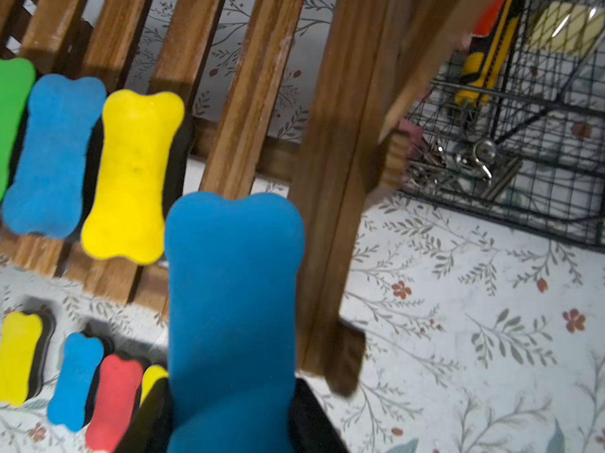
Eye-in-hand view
Please identify which of the point at x=451, y=293 and the point at x=317, y=150 is nearest the camera.
Answer:
the point at x=317, y=150
What is the distance between the camera and the point at x=585, y=27? I need it in mm.
Answer:
~328 mm
Calculate the distance from the point at x=451, y=293 to the point at x=594, y=130. I need it in mm.
Answer:
~185 mm
Are the camera and the point at x=42, y=355 separated by more than 100 mm? Answer yes or no.
Answer:
yes
Depth ordering question: the point at x=307, y=189 in front of the point at x=594, y=130 relative to the camera? Answer yes or no.
Answer:
yes
I want to know how far the point at x=368, y=152 is from the camera. I need it in mm.
Answer:
~155 mm
What's the 3D distance the point at x=317, y=150 to the point at x=307, y=189? I need it in mm.
Answer:
~18 mm
